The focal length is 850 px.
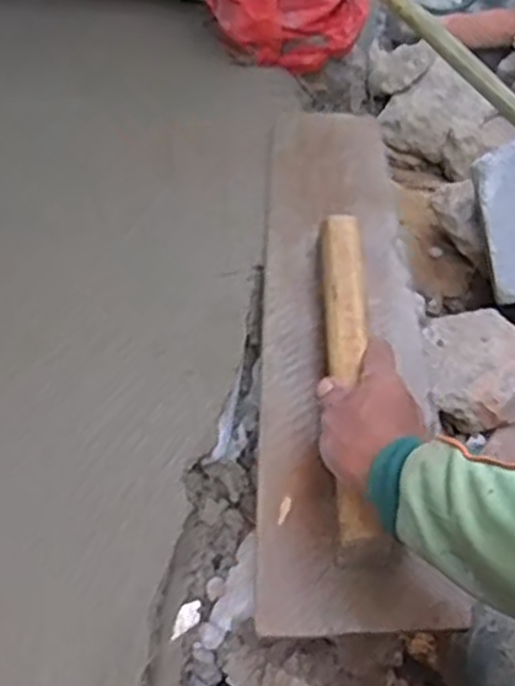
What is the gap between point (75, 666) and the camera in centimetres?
59.2

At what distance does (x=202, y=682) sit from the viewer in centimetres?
65.3

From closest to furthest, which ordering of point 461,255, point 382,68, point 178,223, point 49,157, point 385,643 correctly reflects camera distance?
point 385,643 < point 178,223 < point 49,157 < point 461,255 < point 382,68

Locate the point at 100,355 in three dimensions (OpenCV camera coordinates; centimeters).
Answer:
(-13.3, 1.2, 72.7)

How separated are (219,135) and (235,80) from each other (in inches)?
3.61

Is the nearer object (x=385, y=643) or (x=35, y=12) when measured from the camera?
(x=385, y=643)

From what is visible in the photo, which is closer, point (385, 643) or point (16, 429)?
point (385, 643)

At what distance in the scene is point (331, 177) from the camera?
2.800ft

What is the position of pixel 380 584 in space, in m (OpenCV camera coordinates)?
(0.088, 0.174, 0.593)

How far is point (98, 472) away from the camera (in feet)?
2.197

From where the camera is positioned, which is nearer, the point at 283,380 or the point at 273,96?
the point at 283,380

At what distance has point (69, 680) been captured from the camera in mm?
588

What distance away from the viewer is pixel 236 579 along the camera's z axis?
685 millimetres

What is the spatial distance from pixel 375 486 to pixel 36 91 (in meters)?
0.619

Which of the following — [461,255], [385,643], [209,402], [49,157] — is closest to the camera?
[385,643]

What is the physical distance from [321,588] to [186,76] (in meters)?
0.587

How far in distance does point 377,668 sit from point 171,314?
34.3 cm

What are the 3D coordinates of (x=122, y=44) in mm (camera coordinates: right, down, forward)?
(-145, -322, 959)

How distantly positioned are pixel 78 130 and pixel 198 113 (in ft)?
0.407

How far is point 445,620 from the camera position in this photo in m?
0.584

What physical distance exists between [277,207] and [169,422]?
0.844 ft

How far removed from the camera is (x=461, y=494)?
1.542 ft

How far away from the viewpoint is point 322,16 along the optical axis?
948 millimetres
